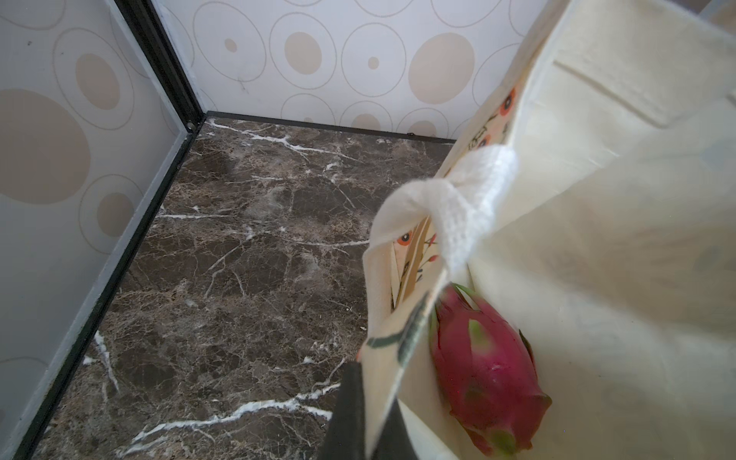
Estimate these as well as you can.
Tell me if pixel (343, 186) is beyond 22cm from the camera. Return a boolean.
True
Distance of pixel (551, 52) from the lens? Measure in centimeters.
About 8.0cm
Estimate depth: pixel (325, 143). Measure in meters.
About 0.449m
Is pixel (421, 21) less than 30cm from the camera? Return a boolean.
False
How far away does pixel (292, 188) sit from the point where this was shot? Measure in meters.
About 0.396m
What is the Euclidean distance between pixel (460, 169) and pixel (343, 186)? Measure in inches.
About 13.5in
